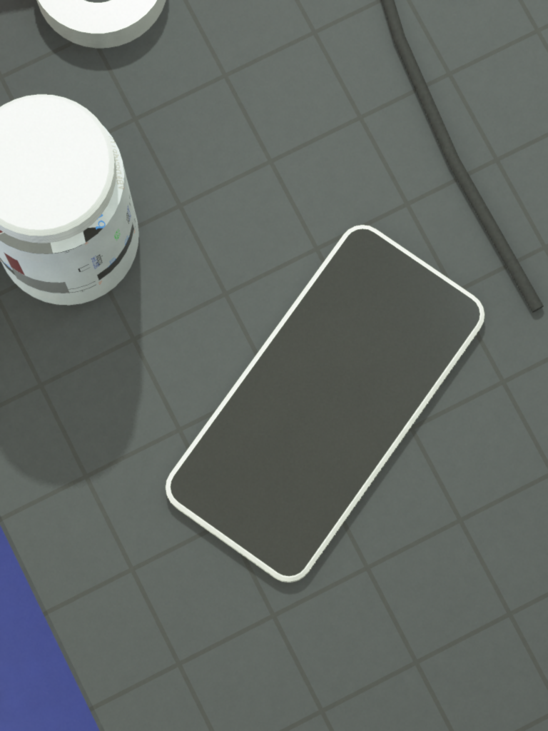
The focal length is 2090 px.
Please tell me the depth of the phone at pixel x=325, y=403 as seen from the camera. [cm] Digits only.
90.6
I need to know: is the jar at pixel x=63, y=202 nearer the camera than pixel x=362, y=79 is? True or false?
True.
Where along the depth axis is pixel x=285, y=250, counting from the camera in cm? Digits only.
92.8
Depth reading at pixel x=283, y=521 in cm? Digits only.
89.6
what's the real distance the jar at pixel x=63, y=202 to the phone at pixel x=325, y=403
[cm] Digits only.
16.1
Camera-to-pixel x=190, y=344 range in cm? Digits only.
91.9
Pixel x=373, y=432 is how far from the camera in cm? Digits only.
90.3
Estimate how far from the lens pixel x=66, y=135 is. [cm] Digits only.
81.8
